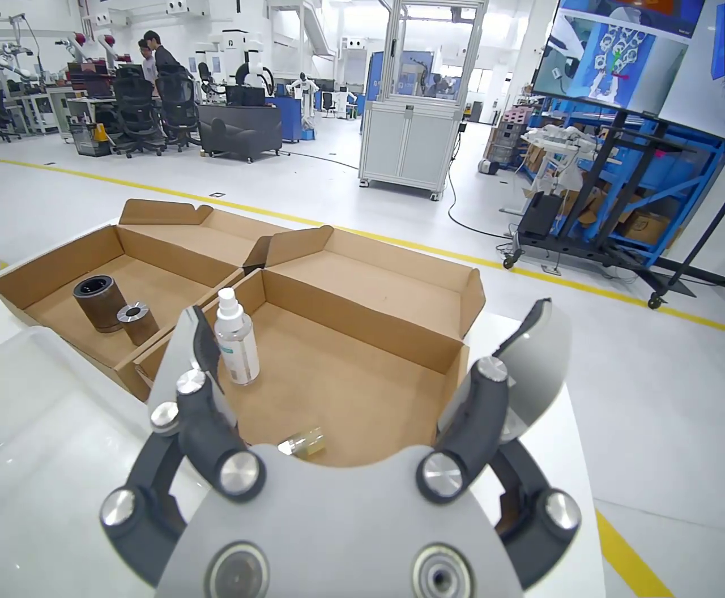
The small brass-coloured cylinder at pixel 302,440 lies at roughly 0.9ft from the camera.
Along the optical axis, the spot at pixel 265,22 is offset behind the spot at pixel 399,181 by 6.2ft.
Looking at the spray bottle at pixel 234,338 and the spot at pixel 464,255, the camera sits closer to the spray bottle at pixel 234,338.
